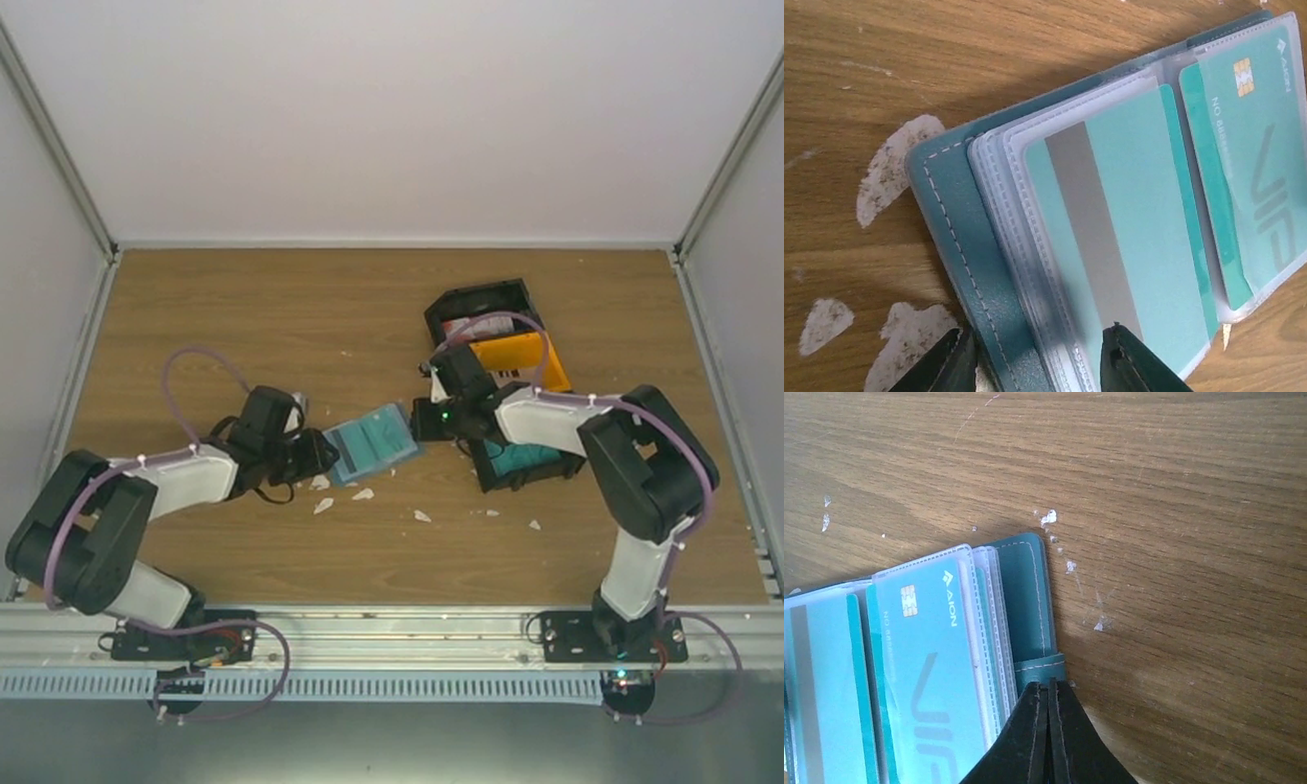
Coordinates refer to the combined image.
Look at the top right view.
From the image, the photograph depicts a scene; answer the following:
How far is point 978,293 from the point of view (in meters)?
0.09

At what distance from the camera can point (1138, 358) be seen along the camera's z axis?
74mm

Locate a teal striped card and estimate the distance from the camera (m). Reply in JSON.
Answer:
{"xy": [1121, 254], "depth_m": 0.107}

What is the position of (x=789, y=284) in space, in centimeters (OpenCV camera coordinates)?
(-4.8, 1.7, 7.5)

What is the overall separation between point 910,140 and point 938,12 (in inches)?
1.13

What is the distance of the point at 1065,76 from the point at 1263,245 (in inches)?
3.80

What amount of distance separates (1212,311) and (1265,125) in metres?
0.07

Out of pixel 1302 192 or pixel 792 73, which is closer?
pixel 792 73

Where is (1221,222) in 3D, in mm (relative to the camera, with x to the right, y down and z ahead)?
(57, 8, 133)

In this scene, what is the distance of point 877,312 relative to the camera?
8.4cm

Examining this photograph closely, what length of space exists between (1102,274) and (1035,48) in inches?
2.33

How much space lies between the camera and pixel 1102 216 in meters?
0.10

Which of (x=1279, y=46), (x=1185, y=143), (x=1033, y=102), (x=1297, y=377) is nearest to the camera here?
(x=1033, y=102)

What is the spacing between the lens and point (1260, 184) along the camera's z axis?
0.14 meters

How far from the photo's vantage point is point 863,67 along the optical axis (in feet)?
0.26

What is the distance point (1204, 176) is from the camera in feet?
0.41

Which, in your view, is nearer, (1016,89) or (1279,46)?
(1016,89)

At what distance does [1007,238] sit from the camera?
9.0cm
